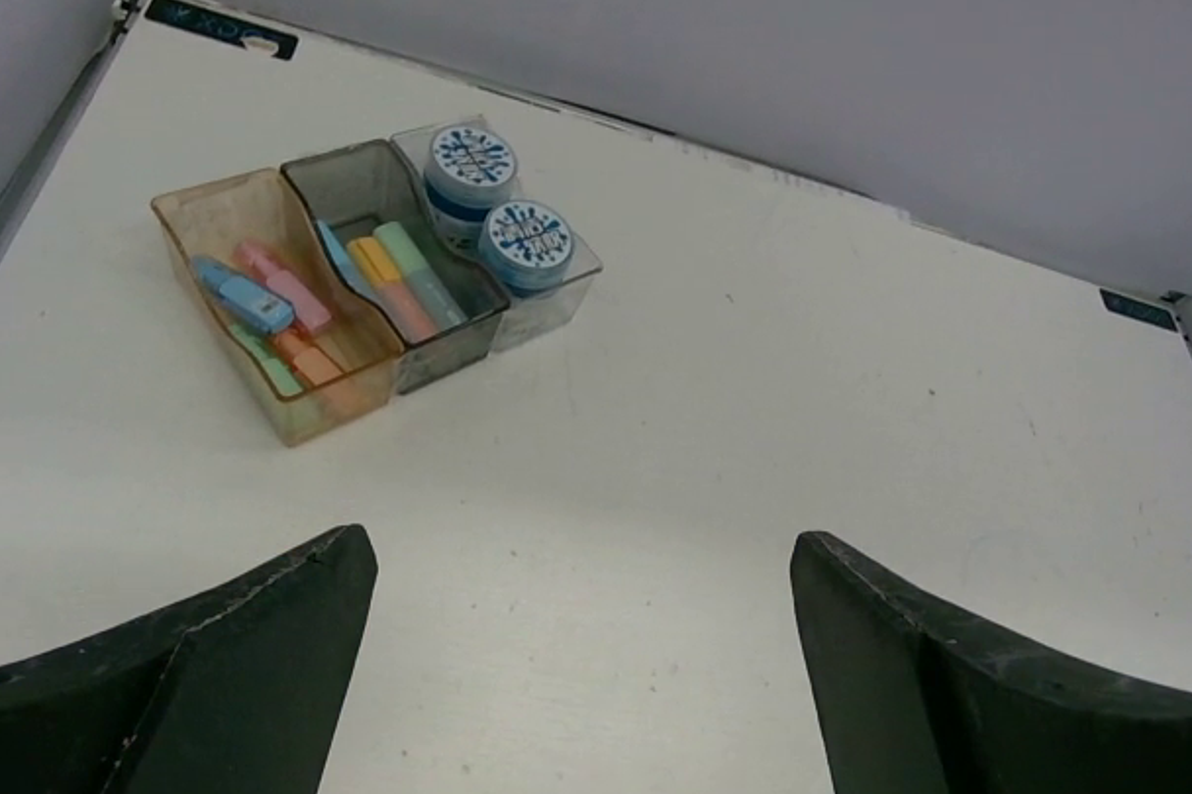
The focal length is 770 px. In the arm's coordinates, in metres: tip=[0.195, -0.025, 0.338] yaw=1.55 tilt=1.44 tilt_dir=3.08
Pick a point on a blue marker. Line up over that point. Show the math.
Blue marker: pixel (249, 302)
Spot straight below the gripper: (393, 781)
Error right in the picture ≈ -0.135 m
Error up in the picture ≈ 0.272 m
Picture right, in the arm's axes = (cos(yaw), sin(yaw)) = (cos(1.55), sin(1.55)) = (0.021, 1.000)
Picture up, in the arm's axes = (-sin(yaw), cos(yaw)) = (-1.000, 0.021)
Move = error right * picture right + error up * picture up = -0.135 * (0.021, 1.000) + 0.272 * (-1.000, 0.021) = (-0.275, -0.129) m
Goal = tip + move = (0.195, -0.025) + (-0.275, -0.129) = (-0.080, -0.154) m
Length of the move = sqrt((-0.275)^2 + (-0.129)^2) = 0.304 m
Lined up before the move (within 0.02 m)? 0.304 >= 0.02, so no
